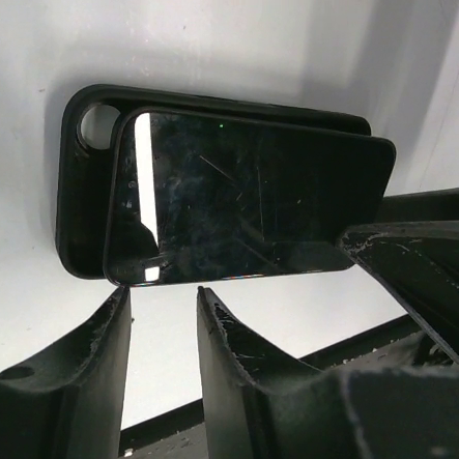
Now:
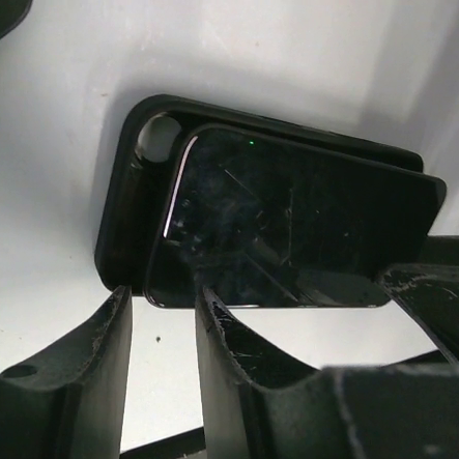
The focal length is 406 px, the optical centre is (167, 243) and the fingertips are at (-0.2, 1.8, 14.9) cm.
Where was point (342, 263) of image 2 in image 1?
[300, 230]
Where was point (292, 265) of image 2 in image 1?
[249, 236]
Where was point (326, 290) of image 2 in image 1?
[291, 258]
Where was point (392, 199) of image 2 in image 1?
[340, 163]
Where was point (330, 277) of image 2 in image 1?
[292, 245]
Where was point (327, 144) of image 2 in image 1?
[268, 116]
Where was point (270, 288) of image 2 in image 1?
[231, 260]
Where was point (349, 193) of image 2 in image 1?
[295, 161]
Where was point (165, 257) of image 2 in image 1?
[119, 238]
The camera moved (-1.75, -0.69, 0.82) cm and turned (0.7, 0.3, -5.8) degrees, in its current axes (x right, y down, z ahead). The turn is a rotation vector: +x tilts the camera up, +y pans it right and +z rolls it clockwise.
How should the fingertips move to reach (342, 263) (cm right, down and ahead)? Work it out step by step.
Same point in image 1: (300, 230)
Lens distortion: small
Without the rotation = (300, 230) rotated by (-0.7, -0.3, 5.8) degrees = (298, 248)
Disparity in x = 298 - 342 = -44 px
Pixels from centre = 298 - 167 = 131 px
Depth = (focal length * move right - pixels from centre * move ahead) / disparity = (406 * (-1.75) - 131 * 0.82) / (-44) = (-710.5 - 107.42) / (-44) = -817.92 / (-44) = 18.6 cm
Right of the camera = (x - centre x) * depth / focal length = (342 - 167) * 18.6 / 406 = 8.0 cm
Down from the camera = (y - centre y) * depth / focal length = (263 - 243) * 18.6 / 406 = 0.9 cm
From the fingertips = (right, down, depth) - fingertips = (8.0, 0.9, 18.6) - (-0.2, 1.8, 14.9) = (8.2, -0.9, 3.7) cm
Would the fingertips close on that exact spot? no
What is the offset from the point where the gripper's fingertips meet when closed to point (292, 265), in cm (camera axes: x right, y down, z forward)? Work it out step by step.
Same point in image 1: (249, 236)
Lens distortion: small
Without the rotation = (249, 236) rotated by (-0.7, -0.3, 5.8) degrees = (247, 249)
Disparity in x = 247 - 292 = -45 px
Pixels from centre = 247 - 167 = 80 px
Depth = (focal length * move right - pixels from centre * move ahead) / disparity = (406 * (-1.75) - 80 * 0.82) / (-45) = (-710.5 - 65.6) / (-45) = -776.1 / (-45) = 17.2 cm
Right of the camera = (x - centre x) * depth / focal length = (292 - 167) * 17.2 / 406 = 5.3 cm
Down from the camera = (y - centre y) * depth / focal length = (265 - 243) * 17.2 / 406 = 0.9 cm
From the fingertips = (right, down, depth) - fingertips = (5.3, 0.9, 17.2) - (-0.2, 1.8, 14.9) = (5.5, -0.9, 2.3) cm
Would the fingertips close on that exact spot? no
